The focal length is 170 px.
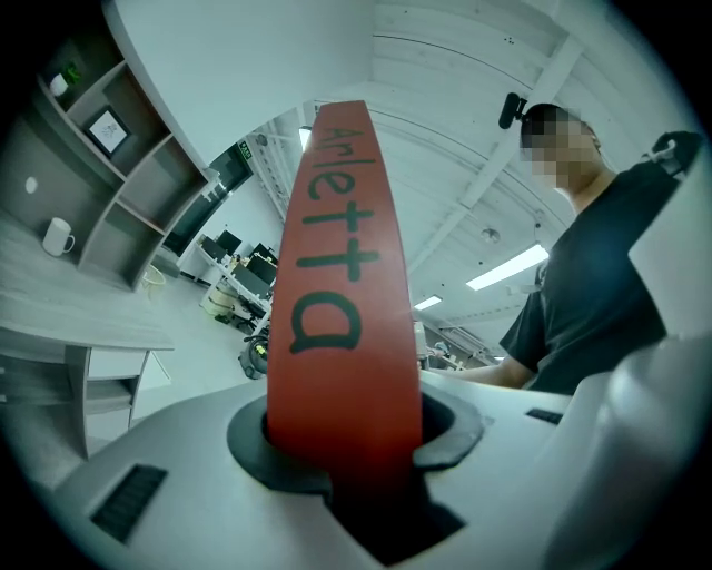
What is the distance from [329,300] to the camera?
6.9 cm

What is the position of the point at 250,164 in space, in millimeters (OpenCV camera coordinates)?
(-2304, -2688, 2887)

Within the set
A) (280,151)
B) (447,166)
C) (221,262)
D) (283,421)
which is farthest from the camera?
(221,262)

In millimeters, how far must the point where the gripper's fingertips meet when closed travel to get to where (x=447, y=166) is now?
2053

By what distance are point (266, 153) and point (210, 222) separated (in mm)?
1843

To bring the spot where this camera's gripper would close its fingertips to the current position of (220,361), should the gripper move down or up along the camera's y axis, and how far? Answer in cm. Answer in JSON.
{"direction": "down", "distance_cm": 85.3}

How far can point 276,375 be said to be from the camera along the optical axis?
6.1 cm

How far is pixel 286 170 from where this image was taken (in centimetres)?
258.0

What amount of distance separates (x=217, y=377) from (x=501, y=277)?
11.166 feet

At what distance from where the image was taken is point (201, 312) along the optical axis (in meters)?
2.26

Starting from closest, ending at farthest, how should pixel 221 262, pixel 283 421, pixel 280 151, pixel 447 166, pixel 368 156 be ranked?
pixel 283 421 < pixel 368 156 < pixel 447 166 < pixel 280 151 < pixel 221 262

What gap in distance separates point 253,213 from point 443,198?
421.6 centimetres

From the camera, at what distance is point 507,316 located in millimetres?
2699

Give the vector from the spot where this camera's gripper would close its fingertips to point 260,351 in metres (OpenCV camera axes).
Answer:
(-1.132, 0.731, 1.670)

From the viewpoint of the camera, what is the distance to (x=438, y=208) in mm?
1942

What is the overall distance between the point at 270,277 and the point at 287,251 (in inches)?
110.54

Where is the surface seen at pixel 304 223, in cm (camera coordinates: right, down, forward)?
(-2.6, -3.2, 8.1)

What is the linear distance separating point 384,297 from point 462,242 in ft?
8.82

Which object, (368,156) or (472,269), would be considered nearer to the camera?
(368,156)

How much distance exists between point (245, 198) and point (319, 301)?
4.59m

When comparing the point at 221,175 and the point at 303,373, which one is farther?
the point at 221,175

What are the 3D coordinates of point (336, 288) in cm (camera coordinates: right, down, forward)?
(-0.8, 0.1, 7.0)

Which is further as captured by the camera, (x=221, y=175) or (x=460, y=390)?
(x=221, y=175)

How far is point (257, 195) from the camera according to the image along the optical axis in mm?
3527

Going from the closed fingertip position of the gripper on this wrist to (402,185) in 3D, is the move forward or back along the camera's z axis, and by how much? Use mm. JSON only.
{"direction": "forward", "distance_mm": 1841}

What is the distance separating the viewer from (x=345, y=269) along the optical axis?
7.2 cm

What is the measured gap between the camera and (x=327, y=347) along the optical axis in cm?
6.3
